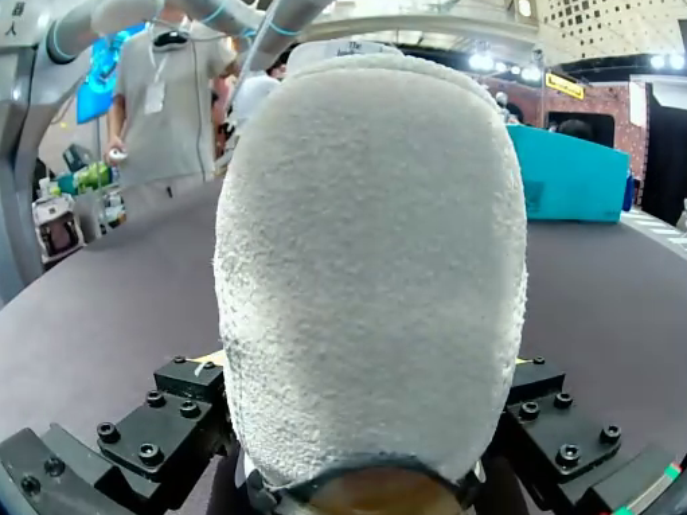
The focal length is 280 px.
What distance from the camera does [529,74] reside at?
422.3cm

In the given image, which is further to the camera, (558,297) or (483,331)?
(558,297)

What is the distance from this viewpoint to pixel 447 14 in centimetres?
407.6

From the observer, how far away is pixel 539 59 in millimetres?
3945

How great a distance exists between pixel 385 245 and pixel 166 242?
34.6 centimetres

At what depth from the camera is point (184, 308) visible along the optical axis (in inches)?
7.26

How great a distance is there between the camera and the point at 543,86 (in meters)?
3.987

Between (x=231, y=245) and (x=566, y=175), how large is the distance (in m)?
0.471

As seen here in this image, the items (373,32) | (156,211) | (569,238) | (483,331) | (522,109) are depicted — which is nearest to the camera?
(483,331)

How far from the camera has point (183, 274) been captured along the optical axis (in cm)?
23.2

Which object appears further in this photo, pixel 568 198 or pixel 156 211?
pixel 156 211

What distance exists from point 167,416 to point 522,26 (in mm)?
7317

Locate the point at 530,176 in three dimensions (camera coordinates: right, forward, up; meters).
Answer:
(0.268, 0.331, 0.114)

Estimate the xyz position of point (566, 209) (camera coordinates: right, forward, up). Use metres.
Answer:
(0.359, 0.348, 0.074)

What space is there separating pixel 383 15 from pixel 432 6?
111.8cm

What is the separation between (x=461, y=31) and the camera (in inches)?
171.03

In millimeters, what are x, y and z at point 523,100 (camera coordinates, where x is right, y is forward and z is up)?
(3745, 4372, 3276)

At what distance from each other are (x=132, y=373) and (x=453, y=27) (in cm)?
710.1

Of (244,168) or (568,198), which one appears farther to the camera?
(568,198)

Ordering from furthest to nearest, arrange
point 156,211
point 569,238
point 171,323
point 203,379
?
point 156,211
point 569,238
point 171,323
point 203,379

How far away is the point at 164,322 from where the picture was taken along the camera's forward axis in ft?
0.553

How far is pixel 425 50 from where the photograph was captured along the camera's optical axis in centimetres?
487.4

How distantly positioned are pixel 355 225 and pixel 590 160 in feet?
1.643
